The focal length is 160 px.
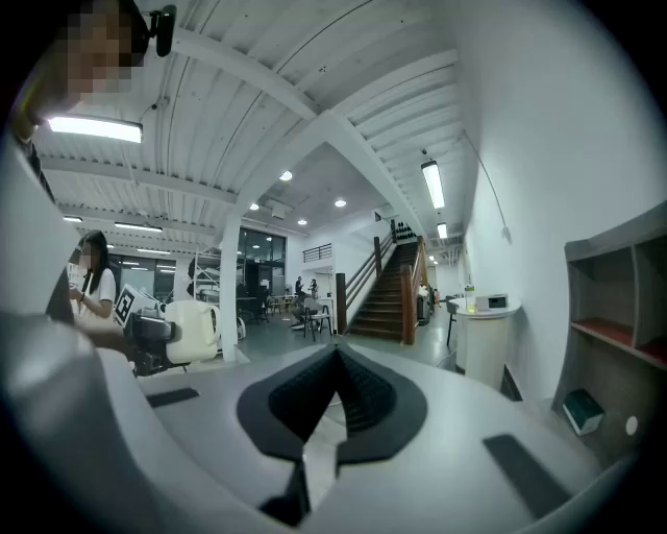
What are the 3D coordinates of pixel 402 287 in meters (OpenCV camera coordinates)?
(1.113, 0.338, 2.456)

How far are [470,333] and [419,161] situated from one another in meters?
2.175

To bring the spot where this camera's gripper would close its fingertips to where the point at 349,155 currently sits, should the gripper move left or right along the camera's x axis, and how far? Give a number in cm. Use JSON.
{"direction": "right", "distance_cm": 17.0}

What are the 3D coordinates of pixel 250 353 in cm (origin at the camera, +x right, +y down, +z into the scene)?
(-137.5, 140.4, 219.1)

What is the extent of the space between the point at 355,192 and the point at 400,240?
2.695 meters

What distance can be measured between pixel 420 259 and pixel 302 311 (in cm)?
315.4

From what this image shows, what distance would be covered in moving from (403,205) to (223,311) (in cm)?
379.9

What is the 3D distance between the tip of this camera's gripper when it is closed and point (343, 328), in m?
3.460

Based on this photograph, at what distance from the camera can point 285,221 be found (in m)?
7.636

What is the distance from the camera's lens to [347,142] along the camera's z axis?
4.432 ft

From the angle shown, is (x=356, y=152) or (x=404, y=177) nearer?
(x=356, y=152)

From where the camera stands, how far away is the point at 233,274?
8.690ft

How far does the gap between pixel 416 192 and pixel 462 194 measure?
100.3 cm

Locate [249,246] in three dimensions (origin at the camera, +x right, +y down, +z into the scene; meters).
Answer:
(-4.003, -0.945, 6.796)

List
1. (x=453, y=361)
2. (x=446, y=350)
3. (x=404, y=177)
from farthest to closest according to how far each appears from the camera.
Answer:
(x=404, y=177) → (x=446, y=350) → (x=453, y=361)

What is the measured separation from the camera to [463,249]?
14.012ft

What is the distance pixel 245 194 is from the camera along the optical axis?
2192mm

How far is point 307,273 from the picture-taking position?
7.364 metres

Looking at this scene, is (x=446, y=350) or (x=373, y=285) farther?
(x=373, y=285)

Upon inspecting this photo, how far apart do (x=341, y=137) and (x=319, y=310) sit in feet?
10.111

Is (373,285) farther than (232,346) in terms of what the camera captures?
Yes

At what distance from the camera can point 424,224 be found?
13.124 feet

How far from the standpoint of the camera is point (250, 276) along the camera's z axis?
261.05 inches

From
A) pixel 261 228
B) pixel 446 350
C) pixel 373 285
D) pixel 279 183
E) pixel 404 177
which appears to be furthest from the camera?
pixel 261 228

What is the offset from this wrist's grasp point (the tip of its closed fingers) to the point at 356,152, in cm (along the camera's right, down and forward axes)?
(24.7, -130.7, 139.1)

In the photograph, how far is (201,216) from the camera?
116.65 inches

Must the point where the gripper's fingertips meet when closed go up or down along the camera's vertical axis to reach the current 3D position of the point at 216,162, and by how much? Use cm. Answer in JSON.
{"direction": "up", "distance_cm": 149.7}
